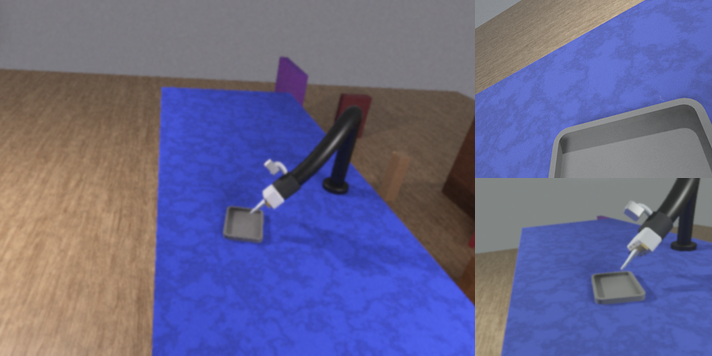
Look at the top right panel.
Operator: Can you measure the point at [623, 49] to the tray seen at [643, 151]?
Robot: 14.1 cm.
Operator: The point at [512, 103] is how far from the camera?
Robot: 29.5 cm.
Operator: Is distance camera to the tray seen at [643, 151] smaller than 10 cm?
Robot: Nope.
Operator: Quick one: how much further out is the point at [530, 57] than the point at [646, 40]?
Robot: 209.2 cm.
Operator: Depth reading at the point at [705, 18]?
Robot: 22.4 cm.
Operator: What's the as-the-crow-flies distance from the point at [705, 18] to the point at [512, 103]?
Robot: 28.3 cm.
Operator: If I'm looking through this camera, how far away is the point at [636, 31]?
Robot: 26.6 cm.
Operator: How far into the scene is the point at [523, 105], counting from the camera?
Robot: 27.9 cm.
